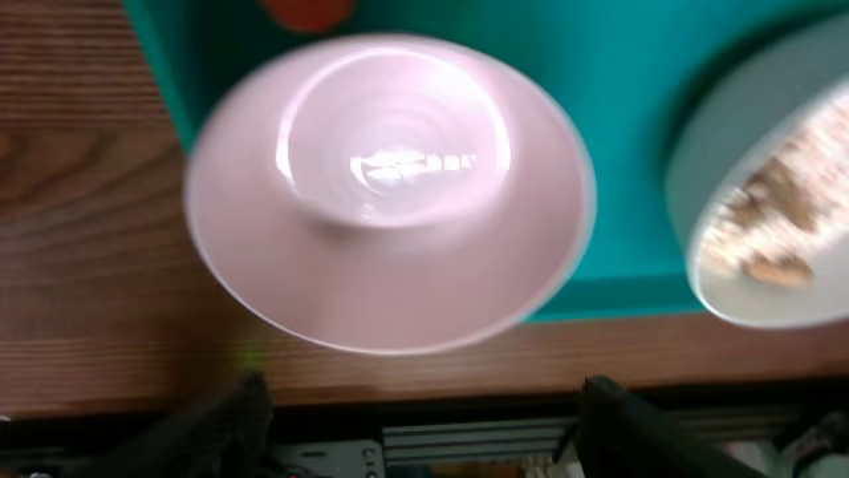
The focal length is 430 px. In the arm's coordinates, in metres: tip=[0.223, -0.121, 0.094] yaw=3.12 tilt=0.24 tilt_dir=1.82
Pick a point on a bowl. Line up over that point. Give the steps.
Bowl: pixel (390, 181)
Where the gripper would land: (407, 167)
Gap right in the picture ~ -0.007 m
Gap up in the picture ~ -0.006 m
Picture right, in the arm's axes = (cos(yaw), sin(yaw)) = (cos(3.12), sin(3.12)) = (-1.000, 0.022)
Picture up, in the arm's axes = (-sin(yaw), cos(yaw)) = (-0.022, -1.000)
Move = gap right * picture right + gap up * picture up = -0.007 * (-1.000, 0.022) + (-0.006) * (-0.022, -1.000) = (0.007, 0.006) m
Target = tip + move = (0.223, -0.121) + (0.007, 0.006) = (0.230, -0.115) m
Length of the move = sqrt(0.007**2 + 0.006**2) = 0.009 m
Lined up before the move (within 0.02 m)? 0.009 < 0.02, so yes
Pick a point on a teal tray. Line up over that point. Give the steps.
Teal tray: pixel (626, 57)
Where the gripper would land: (407, 167)
Gap right in the picture ~ 0.077 m
Gap up in the picture ~ 0.041 m
Picture right, in the arm's axes = (cos(yaw), sin(yaw)) = (cos(3.12), sin(3.12)) = (-1.000, 0.022)
Picture up, in the arm's axes = (-sin(yaw), cos(yaw)) = (-0.022, -1.000)
Move = gap right * picture right + gap up * picture up = 0.077 * (-1.000, 0.022) + 0.041 * (-0.022, -1.000) = (-0.078, -0.039) m
Target = tip + move = (0.223, -0.121) + (-0.078, -0.039) = (0.145, -0.160) m
Length of the move = sqrt((-0.078)**2 + (-0.039)**2) = 0.087 m
Lined up before the move (within 0.02 m)? 0.087 >= 0.02, so no
